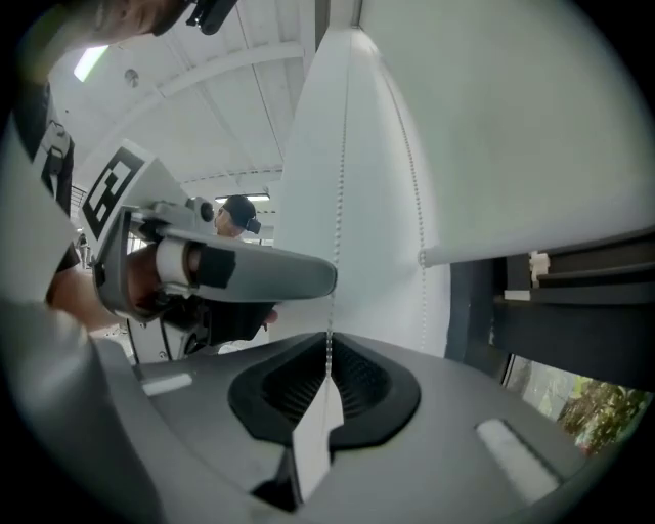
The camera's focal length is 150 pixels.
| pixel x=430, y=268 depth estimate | 17.4cm. |
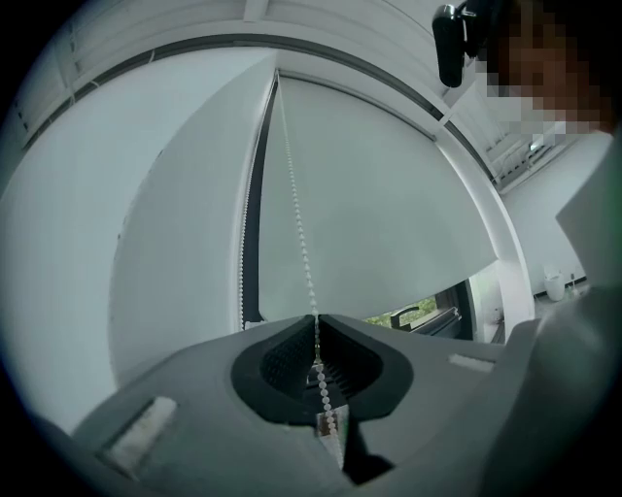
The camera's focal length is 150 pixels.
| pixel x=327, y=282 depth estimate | 22.4cm. |
